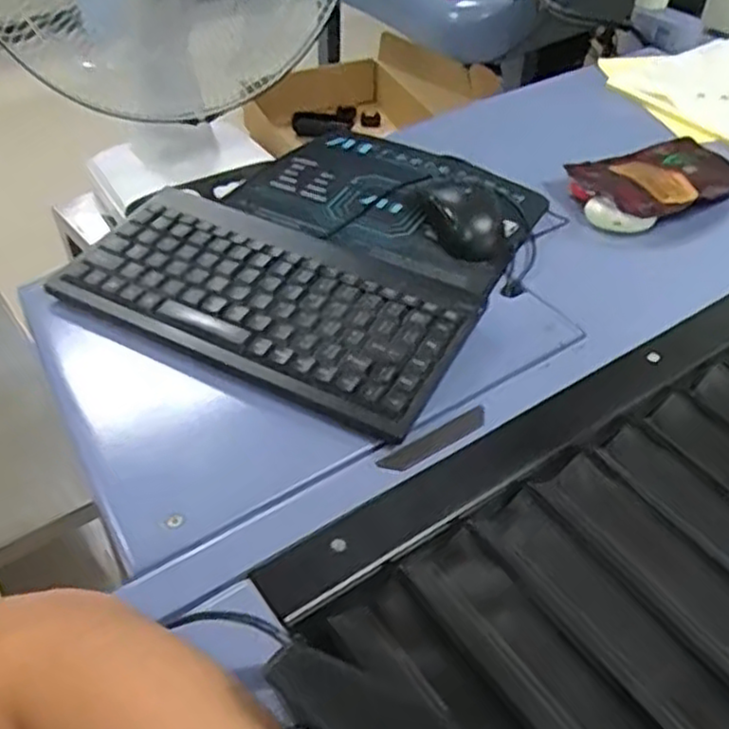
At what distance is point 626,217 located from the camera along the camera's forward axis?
0.69 metres

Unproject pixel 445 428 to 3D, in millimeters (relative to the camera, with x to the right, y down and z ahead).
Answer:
(52, 42, 485)

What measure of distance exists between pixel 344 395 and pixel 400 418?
39 mm

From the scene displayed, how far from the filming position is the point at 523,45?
1.60 m

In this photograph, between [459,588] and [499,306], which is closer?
[459,588]

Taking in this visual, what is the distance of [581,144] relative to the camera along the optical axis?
31.92 inches

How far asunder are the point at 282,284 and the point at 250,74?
60.7 cm

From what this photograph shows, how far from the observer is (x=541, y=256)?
0.63m

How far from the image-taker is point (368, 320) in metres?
0.53

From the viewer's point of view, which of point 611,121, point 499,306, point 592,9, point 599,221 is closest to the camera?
point 499,306

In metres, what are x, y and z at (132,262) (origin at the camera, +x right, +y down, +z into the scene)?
(-0.176, -0.078, 0.566)

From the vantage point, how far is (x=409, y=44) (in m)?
1.45

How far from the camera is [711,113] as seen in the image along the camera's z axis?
81.9 cm

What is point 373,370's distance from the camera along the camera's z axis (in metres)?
0.49

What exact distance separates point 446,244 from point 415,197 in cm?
6.5

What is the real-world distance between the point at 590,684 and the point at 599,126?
62.2 centimetres

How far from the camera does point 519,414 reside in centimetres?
50.4

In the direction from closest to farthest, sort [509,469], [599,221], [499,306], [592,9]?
[509,469], [499,306], [599,221], [592,9]

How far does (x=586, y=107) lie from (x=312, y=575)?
0.65m

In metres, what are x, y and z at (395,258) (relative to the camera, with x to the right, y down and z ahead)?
(0.026, -0.087, 0.616)

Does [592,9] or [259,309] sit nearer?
[259,309]

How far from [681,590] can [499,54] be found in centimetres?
130.6

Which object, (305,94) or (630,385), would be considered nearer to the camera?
(630,385)
